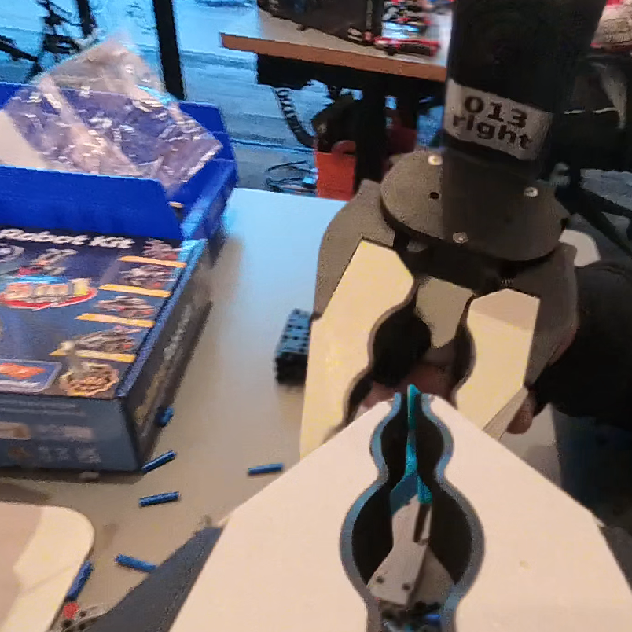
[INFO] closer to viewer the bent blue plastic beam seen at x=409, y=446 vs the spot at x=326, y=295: the bent blue plastic beam seen at x=409, y=446
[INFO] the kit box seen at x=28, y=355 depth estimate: 17.1 inches
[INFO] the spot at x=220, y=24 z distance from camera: 201.8 inches
